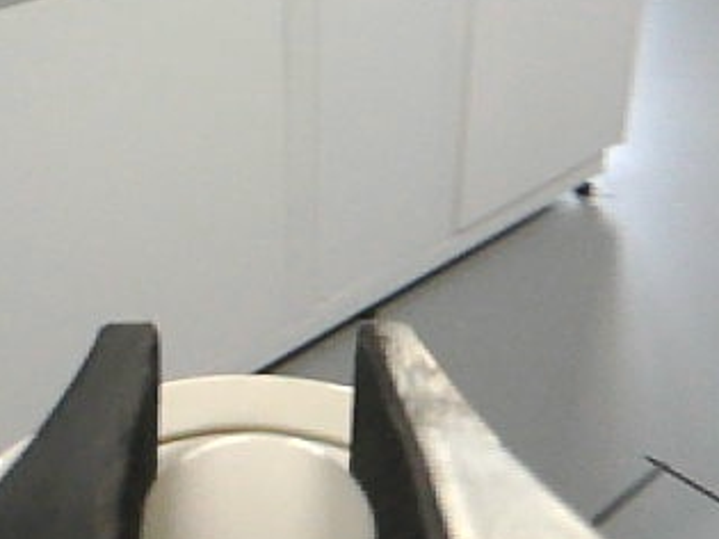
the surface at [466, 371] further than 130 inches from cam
No.
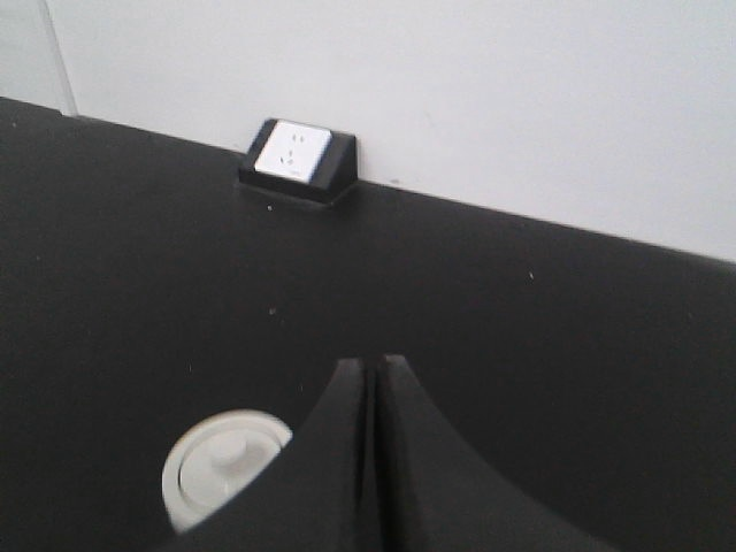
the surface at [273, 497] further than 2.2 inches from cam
Yes.
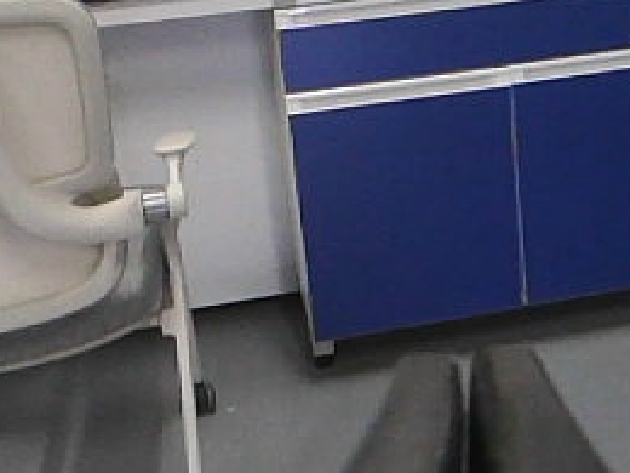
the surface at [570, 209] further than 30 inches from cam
Yes.
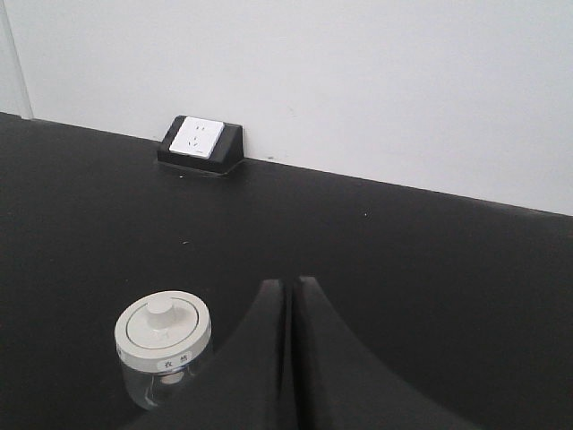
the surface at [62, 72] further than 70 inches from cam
No.
